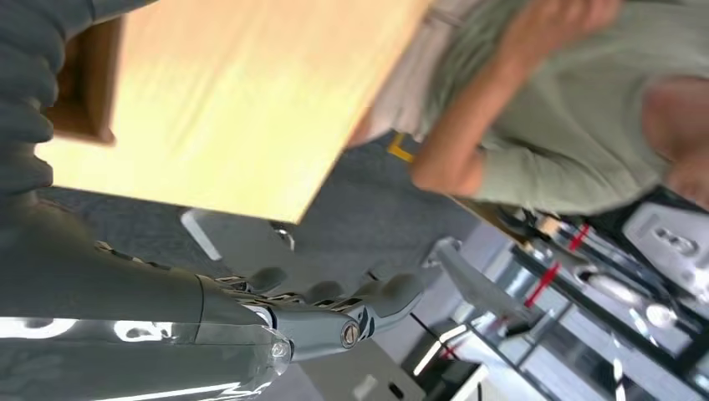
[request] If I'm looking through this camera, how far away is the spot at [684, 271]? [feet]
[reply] Around 6 feet.
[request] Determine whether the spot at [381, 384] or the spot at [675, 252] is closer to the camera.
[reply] The spot at [381, 384].
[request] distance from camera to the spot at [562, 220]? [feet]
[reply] Around 7 feet.
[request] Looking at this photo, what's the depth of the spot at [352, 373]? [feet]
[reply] Around 3 feet.
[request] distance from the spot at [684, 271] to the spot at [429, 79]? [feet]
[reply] Around 7 feet.
